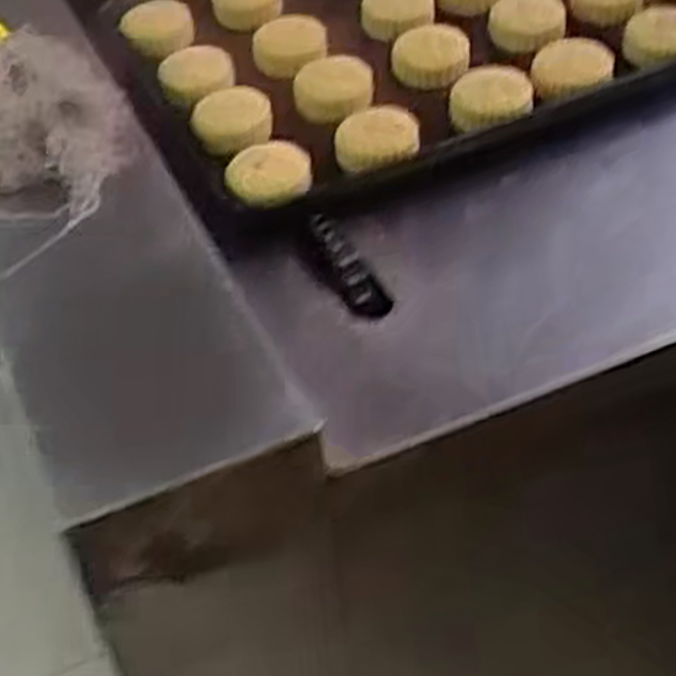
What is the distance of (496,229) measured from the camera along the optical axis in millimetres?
949

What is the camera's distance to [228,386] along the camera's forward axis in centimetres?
81.9

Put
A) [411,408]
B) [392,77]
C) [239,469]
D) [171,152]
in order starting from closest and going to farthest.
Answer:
[239,469] → [411,408] → [171,152] → [392,77]

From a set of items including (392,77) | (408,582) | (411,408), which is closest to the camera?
(411,408)

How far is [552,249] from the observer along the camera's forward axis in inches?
36.66

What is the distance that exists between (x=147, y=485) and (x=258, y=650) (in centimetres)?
24.8

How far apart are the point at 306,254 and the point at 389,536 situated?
231 mm

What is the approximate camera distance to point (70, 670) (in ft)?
5.102

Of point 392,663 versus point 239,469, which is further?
point 392,663

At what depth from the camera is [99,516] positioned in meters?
0.694

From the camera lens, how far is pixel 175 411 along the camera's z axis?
790 mm

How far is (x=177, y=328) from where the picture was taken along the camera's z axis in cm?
84.8

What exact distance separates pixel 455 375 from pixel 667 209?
25.1 centimetres

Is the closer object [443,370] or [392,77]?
[443,370]

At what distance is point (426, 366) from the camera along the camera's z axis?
845 mm

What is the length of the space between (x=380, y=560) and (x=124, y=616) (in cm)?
20.0

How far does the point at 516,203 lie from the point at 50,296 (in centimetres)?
38.5

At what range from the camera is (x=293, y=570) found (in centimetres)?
83.1

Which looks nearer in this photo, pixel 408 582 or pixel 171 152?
pixel 408 582

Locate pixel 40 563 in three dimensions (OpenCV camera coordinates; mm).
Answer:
(-471, 356, 1803)

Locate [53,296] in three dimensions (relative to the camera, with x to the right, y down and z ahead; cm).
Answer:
(-21.1, -3.1, 85.0)

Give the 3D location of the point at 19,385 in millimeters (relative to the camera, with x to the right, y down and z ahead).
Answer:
(-219, 33, 788)

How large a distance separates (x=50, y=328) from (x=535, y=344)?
352mm
